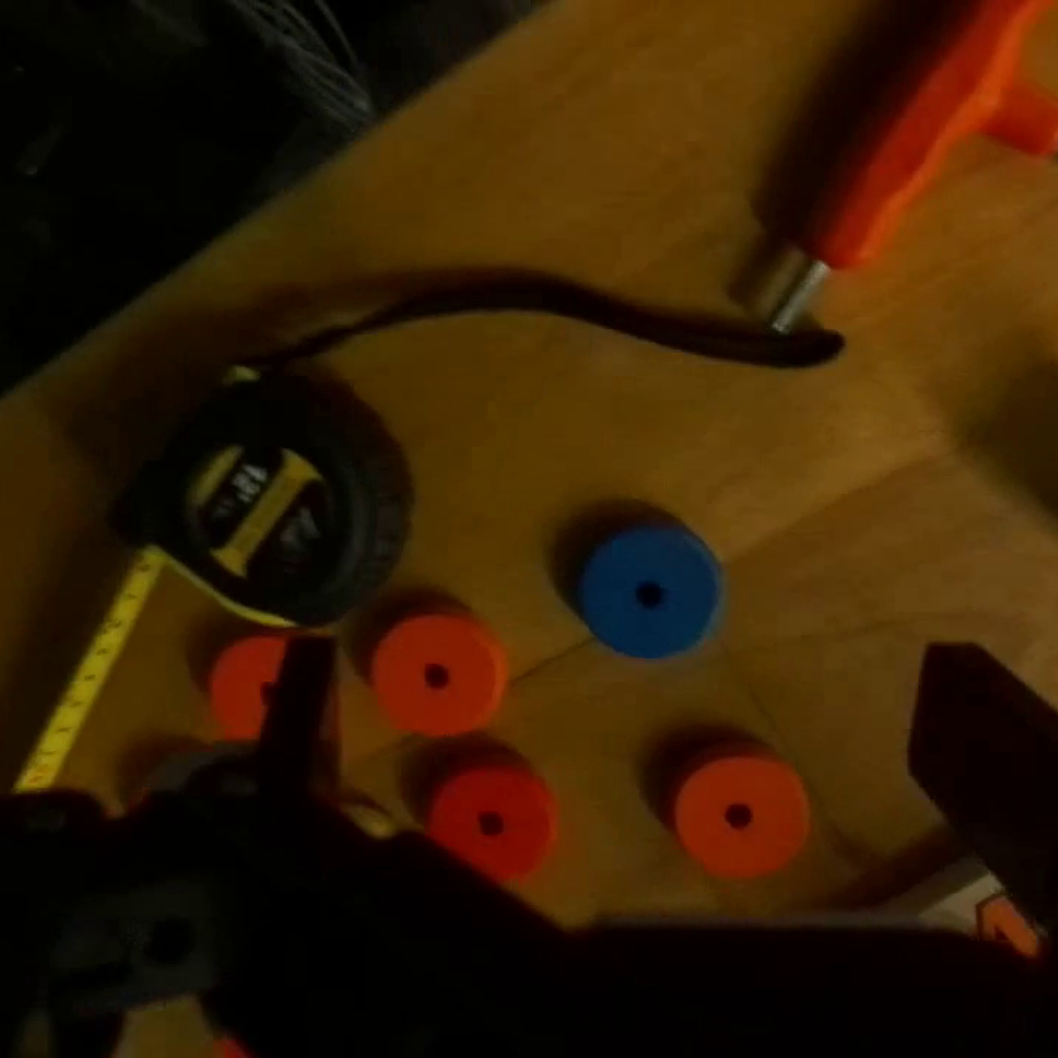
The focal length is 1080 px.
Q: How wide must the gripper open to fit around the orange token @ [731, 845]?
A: About 0.038m
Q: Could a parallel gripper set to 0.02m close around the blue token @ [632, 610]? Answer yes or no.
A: No
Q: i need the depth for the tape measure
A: About 0.270m
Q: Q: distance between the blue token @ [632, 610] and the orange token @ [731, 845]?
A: About 0.075m
